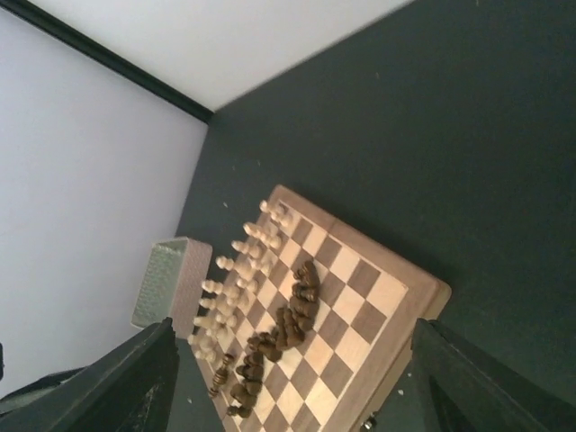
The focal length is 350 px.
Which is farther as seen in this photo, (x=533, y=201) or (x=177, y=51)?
(x=177, y=51)

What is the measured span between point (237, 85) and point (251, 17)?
0.22 metres

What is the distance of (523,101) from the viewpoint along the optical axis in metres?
0.32

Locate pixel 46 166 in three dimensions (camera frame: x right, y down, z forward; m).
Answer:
(-0.487, -0.103, 0.714)

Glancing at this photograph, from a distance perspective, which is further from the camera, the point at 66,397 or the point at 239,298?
the point at 239,298

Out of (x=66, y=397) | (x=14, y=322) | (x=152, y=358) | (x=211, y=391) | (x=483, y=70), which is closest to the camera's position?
(x=66, y=397)

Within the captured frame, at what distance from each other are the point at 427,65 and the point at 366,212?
192 mm

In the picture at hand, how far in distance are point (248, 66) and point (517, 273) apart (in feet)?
2.10

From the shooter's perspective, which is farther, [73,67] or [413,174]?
[73,67]

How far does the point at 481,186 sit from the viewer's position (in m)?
0.32

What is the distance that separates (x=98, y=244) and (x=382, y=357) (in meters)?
0.68

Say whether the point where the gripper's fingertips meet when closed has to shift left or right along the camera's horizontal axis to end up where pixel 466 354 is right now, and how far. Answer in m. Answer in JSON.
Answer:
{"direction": "right", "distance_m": 0.034}

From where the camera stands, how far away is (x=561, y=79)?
30.0cm

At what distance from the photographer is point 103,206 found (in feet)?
2.55

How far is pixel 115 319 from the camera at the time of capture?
2.551ft

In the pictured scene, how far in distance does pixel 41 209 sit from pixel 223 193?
1.221ft

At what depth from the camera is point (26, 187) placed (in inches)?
27.18

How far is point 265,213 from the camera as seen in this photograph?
1.709 ft

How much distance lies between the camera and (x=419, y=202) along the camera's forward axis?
362mm

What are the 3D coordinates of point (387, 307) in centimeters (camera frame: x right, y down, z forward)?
(9.4, 8.3, 32.2)

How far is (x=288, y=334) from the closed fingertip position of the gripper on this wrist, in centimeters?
30.6

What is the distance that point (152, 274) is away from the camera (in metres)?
0.74

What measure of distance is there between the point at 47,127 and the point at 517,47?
81.1 cm

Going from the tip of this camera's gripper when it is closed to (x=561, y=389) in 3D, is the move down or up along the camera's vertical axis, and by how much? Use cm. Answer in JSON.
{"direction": "down", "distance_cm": 8.2}

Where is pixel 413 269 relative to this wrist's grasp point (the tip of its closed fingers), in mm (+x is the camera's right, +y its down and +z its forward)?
(113, 14, 220)

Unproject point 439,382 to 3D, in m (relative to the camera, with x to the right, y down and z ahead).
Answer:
(0.035, 0.037, 0.079)

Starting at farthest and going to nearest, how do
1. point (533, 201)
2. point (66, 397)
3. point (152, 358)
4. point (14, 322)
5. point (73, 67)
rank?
point (73, 67) > point (14, 322) > point (533, 201) > point (152, 358) > point (66, 397)
